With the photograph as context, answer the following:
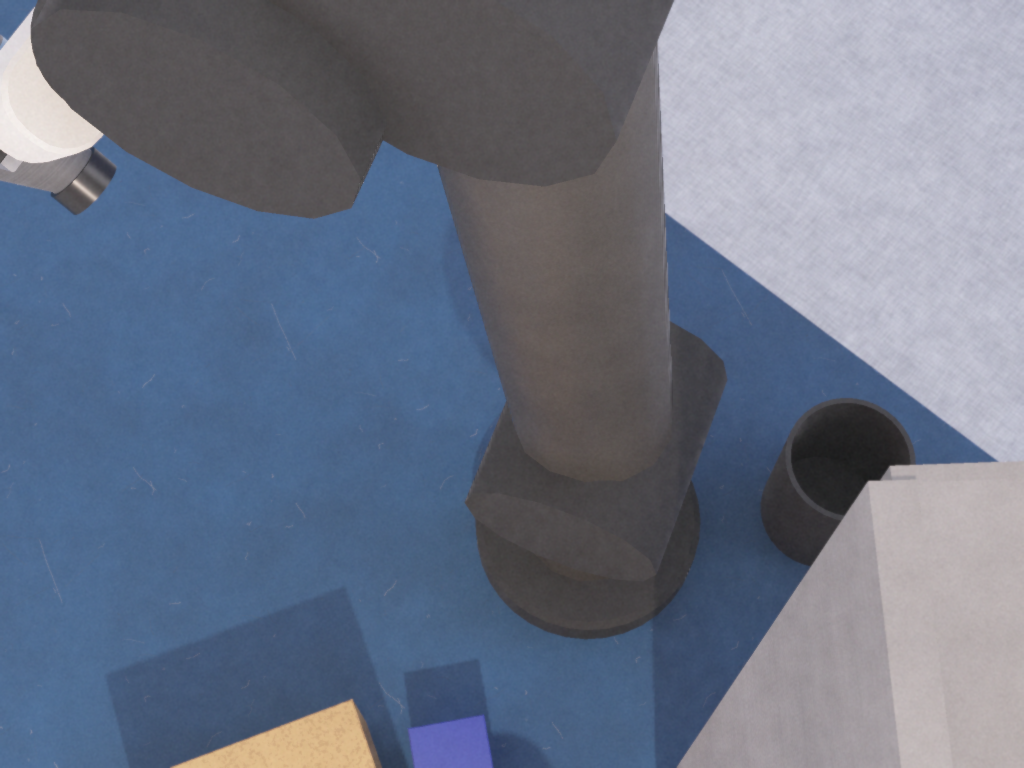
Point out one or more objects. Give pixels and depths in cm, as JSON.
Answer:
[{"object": "mug", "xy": [828, 472], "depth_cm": 102.1}]

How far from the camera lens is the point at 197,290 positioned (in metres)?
1.072

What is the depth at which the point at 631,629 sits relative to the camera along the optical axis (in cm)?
98.6

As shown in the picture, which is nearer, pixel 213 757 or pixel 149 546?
pixel 213 757

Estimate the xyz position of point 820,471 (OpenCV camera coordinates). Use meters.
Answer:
(0.191, 0.054, 1.022)

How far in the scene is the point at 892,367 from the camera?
192.0 cm

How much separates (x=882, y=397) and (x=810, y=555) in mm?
124

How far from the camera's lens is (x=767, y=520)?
1.000 meters

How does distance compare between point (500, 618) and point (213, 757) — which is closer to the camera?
point (213, 757)

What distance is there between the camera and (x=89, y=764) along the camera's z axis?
38.09 inches

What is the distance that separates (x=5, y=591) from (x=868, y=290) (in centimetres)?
122.3

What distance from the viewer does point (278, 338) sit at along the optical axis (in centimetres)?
106.0

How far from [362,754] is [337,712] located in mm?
27

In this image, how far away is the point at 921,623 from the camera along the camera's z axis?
353 millimetres

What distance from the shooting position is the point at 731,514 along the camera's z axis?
1017 mm

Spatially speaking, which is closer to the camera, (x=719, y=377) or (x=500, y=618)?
(x=719, y=377)

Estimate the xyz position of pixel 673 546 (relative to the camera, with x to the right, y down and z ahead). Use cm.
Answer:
(9.6, 9.6, 97.4)

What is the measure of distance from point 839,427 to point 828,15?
1237 mm
